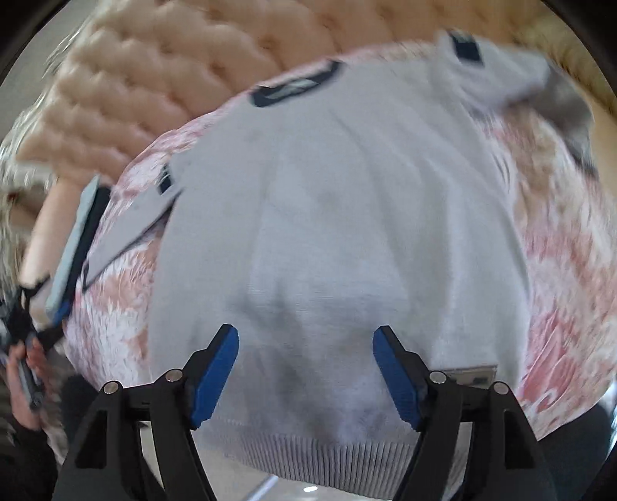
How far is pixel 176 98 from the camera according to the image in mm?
408

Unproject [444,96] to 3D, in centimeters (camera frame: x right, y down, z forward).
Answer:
(13.3, -16.0, 15.5)

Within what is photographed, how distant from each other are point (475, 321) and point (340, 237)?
0.327 ft

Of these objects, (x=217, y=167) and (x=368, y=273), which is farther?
(x=217, y=167)

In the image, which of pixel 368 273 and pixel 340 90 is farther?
pixel 340 90

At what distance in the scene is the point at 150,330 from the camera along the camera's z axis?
0.208 m

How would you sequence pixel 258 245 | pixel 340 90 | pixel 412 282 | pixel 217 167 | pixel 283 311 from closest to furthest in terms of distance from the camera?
pixel 412 282, pixel 283 311, pixel 258 245, pixel 340 90, pixel 217 167

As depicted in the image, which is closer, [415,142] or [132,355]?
[415,142]

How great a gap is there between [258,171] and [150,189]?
26.0 centimetres

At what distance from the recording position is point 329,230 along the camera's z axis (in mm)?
160

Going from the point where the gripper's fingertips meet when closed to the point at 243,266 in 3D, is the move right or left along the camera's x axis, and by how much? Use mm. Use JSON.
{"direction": "left", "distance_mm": 48}

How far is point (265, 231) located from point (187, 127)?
0.457 m

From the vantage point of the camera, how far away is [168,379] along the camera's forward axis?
0.069 meters

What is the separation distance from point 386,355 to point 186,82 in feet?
2.031

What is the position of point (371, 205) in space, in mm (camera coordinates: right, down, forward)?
(46, -40, 156)

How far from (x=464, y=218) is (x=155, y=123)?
68.3 centimetres

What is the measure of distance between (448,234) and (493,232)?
3.2 centimetres

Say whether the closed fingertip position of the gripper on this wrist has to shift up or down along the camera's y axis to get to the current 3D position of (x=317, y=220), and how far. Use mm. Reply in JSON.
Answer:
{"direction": "up", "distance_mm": 68}

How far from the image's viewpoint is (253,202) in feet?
0.664

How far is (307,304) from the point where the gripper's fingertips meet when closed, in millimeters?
19

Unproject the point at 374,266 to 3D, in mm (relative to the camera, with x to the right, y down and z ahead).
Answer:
(42, 1, 139)

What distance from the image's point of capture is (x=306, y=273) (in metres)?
0.152

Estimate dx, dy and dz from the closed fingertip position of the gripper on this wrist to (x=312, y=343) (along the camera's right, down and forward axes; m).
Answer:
(0.003, 0.009, 0.006)

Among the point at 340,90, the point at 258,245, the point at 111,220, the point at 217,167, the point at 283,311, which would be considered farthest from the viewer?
the point at 111,220

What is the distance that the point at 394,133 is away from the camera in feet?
0.551

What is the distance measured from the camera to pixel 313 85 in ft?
0.813

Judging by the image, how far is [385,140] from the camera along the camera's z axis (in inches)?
6.64
